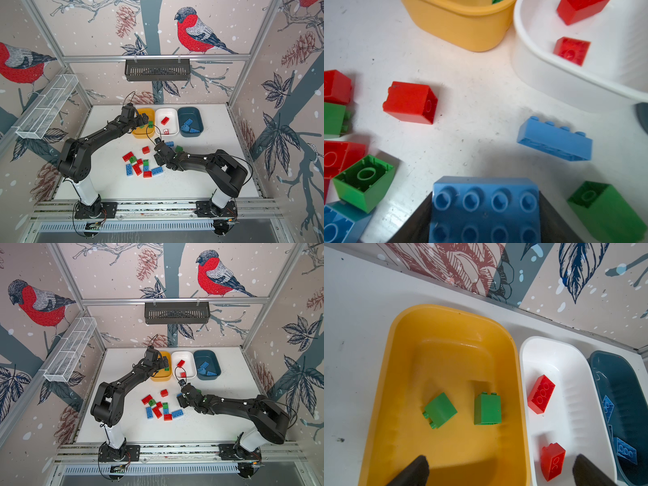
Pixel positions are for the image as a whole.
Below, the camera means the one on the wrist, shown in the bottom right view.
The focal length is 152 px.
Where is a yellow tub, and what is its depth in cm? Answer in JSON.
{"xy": [448, 355], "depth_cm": 25.1}
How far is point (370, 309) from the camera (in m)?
0.227
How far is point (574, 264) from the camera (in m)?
0.317
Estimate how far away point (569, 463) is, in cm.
28.4
